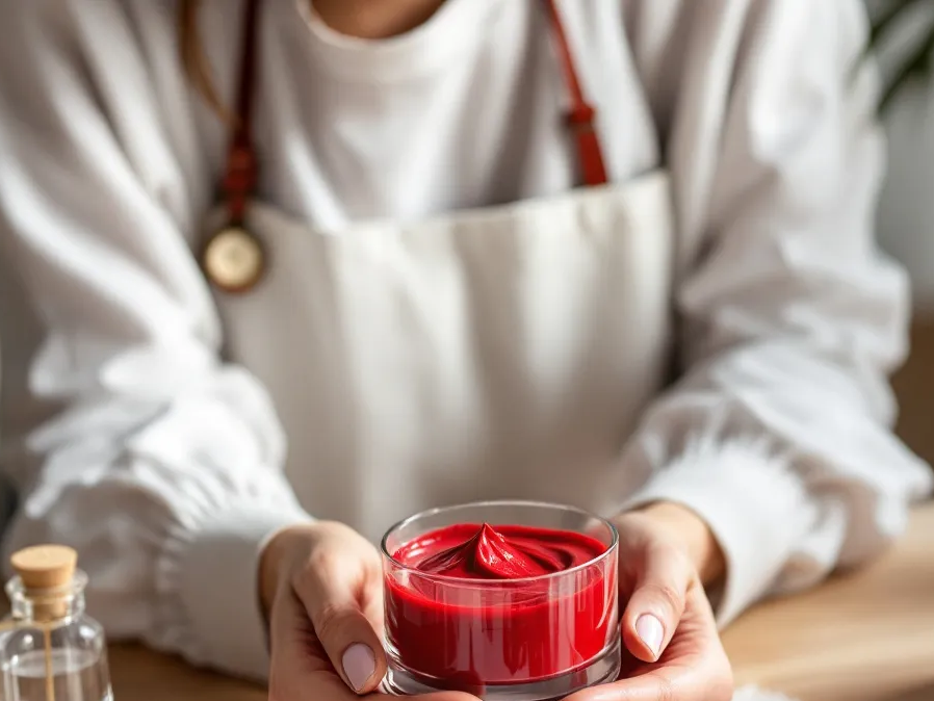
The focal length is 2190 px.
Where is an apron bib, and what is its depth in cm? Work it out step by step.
Position in the image: (463, 351)
Endpoints: (267, 389), (670, 309)
Apparent size = √((670 - 267)² + (389 - 309)²) = 411 px
Actual size ≈ 21.3 cm
Distance = focal length × actual size / apparent size = 2190 × 21.3 / 411 = 113.5 cm
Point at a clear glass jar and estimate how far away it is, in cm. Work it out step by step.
Position in the image: (503, 613)
Endpoints: (386, 611), (616, 613)
Apparent size = √((616 - 386)² + (613 - 611)²) = 230 px
Actual size ≈ 8.6 cm
Distance = focal length × actual size / apparent size = 2190 × 8.6 / 230 = 81.9 cm
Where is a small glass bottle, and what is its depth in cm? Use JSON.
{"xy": [66, 664], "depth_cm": 82.4}
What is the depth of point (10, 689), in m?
0.83
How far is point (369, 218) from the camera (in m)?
1.12
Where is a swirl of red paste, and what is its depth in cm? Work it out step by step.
Position in the image: (498, 550)
Endpoints: (395, 555), (604, 548)
Apparent size = √((604 - 395)² + (555 - 548)²) = 209 px
Actual size ≈ 7.9 cm
Distance = focal length × actual size / apparent size = 2190 × 7.9 / 209 = 82.8 cm
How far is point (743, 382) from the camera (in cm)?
107.3
